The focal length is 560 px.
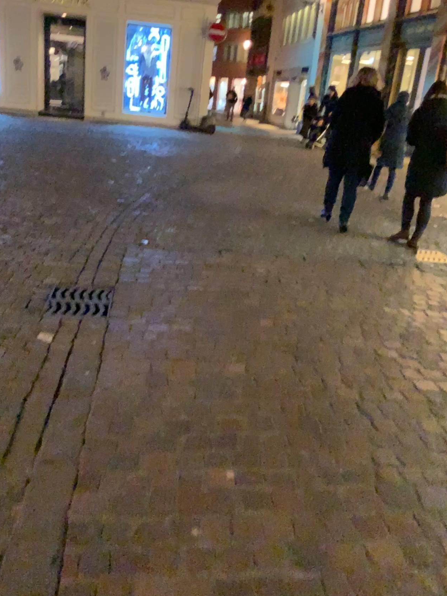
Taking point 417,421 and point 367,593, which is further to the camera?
point 417,421

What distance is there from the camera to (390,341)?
3.27 meters

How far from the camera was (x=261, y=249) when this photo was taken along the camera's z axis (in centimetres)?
486

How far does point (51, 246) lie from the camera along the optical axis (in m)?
4.45

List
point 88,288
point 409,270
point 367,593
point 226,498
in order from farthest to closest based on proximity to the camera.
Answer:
1. point 409,270
2. point 88,288
3. point 226,498
4. point 367,593

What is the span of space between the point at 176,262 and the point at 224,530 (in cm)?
280

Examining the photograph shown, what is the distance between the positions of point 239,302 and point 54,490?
2.00m

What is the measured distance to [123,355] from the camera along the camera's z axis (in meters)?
2.83

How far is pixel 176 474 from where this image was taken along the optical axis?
199 cm

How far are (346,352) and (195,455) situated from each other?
1.27 metres

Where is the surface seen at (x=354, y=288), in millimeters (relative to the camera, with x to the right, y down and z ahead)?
(956, -68, 4122)

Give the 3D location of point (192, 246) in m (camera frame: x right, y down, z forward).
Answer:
(-0.27, -0.44, 4.77)

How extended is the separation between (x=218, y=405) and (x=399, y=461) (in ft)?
2.48

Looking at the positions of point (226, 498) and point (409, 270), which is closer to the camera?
point (226, 498)

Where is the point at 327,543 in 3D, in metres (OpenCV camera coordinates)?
(0.32, 0.75, 1.74)

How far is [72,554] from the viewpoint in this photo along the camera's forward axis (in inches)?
63.8

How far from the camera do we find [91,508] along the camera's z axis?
180 centimetres

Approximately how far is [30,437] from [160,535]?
2.31 ft

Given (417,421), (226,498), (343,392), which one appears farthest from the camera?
(343,392)

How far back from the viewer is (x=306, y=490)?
1958 millimetres

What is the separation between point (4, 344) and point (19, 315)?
39cm

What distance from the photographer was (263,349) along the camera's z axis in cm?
299
